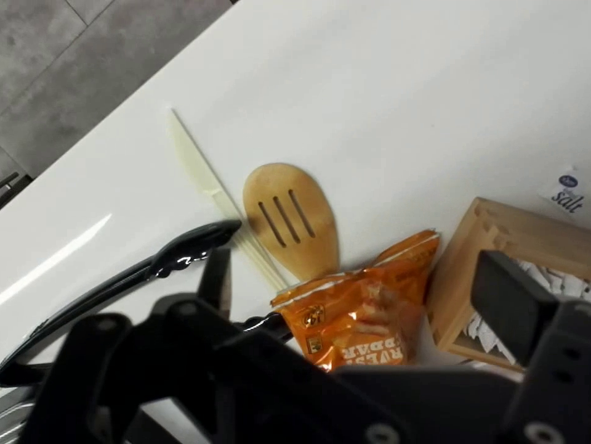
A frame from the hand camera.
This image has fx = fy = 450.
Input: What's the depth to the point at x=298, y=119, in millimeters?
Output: 298
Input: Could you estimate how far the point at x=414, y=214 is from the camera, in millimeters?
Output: 328
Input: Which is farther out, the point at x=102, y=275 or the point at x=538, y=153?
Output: point at x=102, y=275
